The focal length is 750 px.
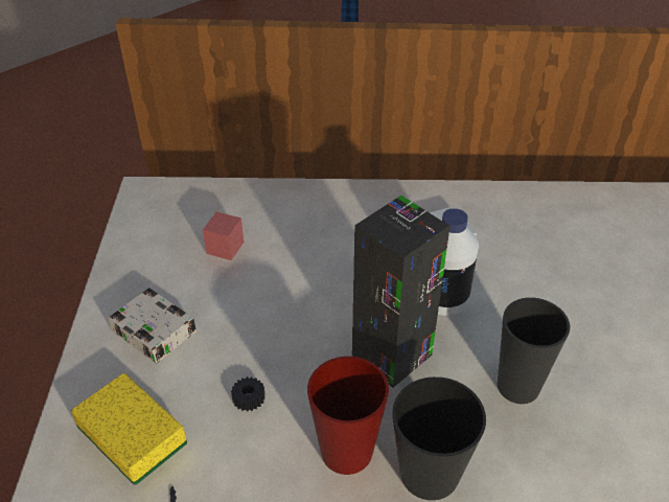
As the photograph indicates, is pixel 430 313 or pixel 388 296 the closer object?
pixel 388 296

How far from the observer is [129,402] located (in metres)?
0.826

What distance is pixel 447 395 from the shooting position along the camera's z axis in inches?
29.98

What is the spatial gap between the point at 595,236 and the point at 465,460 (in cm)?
47.8

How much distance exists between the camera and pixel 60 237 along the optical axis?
7.996ft

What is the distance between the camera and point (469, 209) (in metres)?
1.103

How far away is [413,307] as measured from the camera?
31.51 inches

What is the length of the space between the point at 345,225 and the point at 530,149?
1.355ft

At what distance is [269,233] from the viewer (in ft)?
3.498

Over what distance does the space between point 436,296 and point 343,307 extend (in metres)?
0.171

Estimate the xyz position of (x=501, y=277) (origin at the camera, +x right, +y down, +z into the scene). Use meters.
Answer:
(0.223, 0.036, 1.003)

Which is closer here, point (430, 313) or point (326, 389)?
point (326, 389)

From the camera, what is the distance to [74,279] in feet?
7.558

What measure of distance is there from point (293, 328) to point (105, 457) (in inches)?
10.27

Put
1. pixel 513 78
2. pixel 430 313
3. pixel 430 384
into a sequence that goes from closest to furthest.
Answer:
pixel 430 384 → pixel 430 313 → pixel 513 78

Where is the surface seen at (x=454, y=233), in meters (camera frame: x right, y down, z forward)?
(0.141, -0.020, 0.884)

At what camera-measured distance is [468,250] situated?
0.892m
